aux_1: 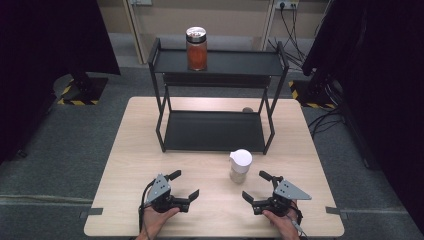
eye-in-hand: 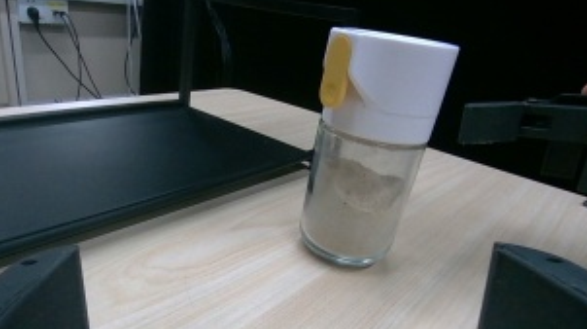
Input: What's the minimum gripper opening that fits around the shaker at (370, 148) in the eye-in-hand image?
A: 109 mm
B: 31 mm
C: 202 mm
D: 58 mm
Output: D
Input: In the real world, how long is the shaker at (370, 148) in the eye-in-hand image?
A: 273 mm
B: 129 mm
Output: B
